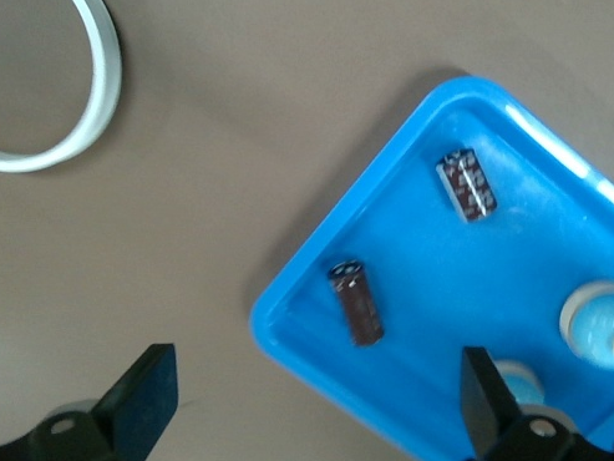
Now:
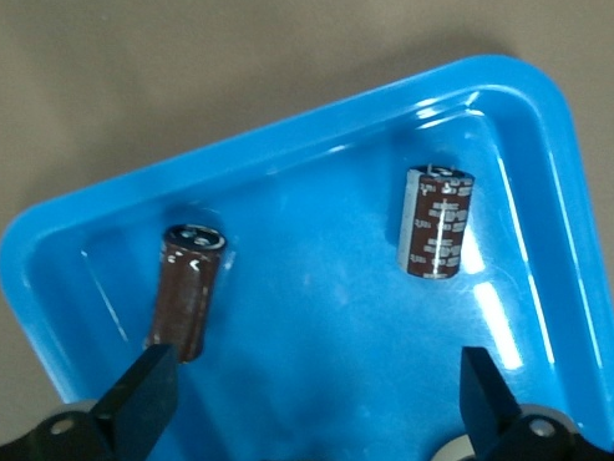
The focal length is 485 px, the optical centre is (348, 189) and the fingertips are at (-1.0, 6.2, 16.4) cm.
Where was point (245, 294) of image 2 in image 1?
[389, 285]
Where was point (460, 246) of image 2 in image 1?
[489, 189]
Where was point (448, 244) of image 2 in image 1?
[481, 193]
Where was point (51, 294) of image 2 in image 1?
[289, 342]
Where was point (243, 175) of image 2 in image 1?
[350, 222]
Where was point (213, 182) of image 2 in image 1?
[338, 235]
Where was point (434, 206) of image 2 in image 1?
[459, 178]
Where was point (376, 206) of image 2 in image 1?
[431, 195]
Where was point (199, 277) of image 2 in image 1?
[359, 289]
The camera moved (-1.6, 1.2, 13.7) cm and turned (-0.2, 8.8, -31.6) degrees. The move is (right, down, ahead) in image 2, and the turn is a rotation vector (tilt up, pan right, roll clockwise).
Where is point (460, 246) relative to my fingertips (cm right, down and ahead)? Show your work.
Match in image 1: (489, 189)
Lens distortion: small
Without the rotation = (489, 189) rotated by (0.2, -8.8, 31.6) degrees = (395, 239)
Shift in x = 395 - 460 = -65 px
Pixels from centre = 395 - 348 = 47 px
Depth = (focal length * move right - pixels from centre * move ahead) / shift = (485 * (-1.6) - 47 * 13.7) / (-65) = (-776 - 643.9) / (-65) = -1419.9 / (-65) = 21.8 cm
Right of the camera = (x - centre x) * depth / focal length = (460 - 348) * 21.8 / 485 = 5.0 cm
Down from the camera = (y - centre y) * depth / focal length = (246 - 189) * 21.8 / 485 = 2.6 cm
From the fingertips = (right, down, depth) - fingertips = (5.0, 2.6, 21.8) - (-1.0, 6.2, 16.4) = (6.0, -3.6, 5.4) cm
If I closed now, would that point be between the fingertips? no
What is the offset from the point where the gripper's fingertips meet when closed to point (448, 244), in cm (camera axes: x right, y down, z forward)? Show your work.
Match in image 1: (481, 193)
Lens distortion: small
Without the rotation = (481, 193) rotated by (0.2, -8.8, 31.6) degrees = (387, 239)
Shift in x = 387 - 448 = -61 px
Pixels from centre = 387 - 348 = 39 px
Depth = (focal length * move right - pixels from centre * move ahead) / shift = (485 * (-1.6) - 39 * 13.7) / (-61) = (-776 - 534.3) / (-61) = -1310.3 / (-61) = 21.5 cm
Right of the camera = (x - centre x) * depth / focal length = (448 - 348) * 21.5 / 485 = 4.4 cm
Down from the camera = (y - centre y) * depth / focal length = (244 - 189) * 21.5 / 485 = 2.4 cm
From the fingertips = (right, down, depth) - fingertips = (4.4, 2.4, 21.5) - (-1.0, 6.2, 16.4) = (5.4, -3.8, 5.1) cm
If I closed now, would that point be between the fingertips? no
